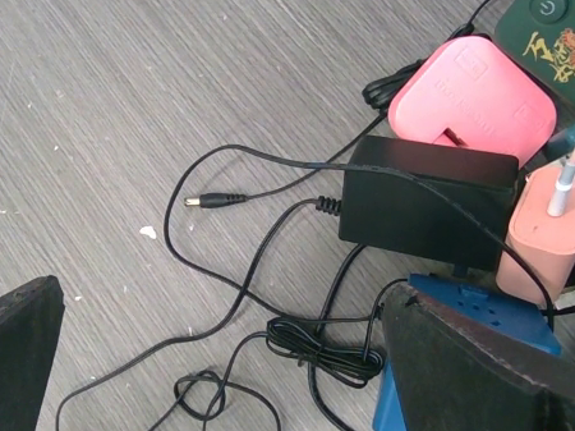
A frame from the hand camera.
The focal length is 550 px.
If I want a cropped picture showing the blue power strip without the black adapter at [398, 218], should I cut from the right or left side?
left
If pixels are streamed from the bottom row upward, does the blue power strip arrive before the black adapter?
yes
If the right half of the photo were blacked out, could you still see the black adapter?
no
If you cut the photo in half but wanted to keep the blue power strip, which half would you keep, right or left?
right
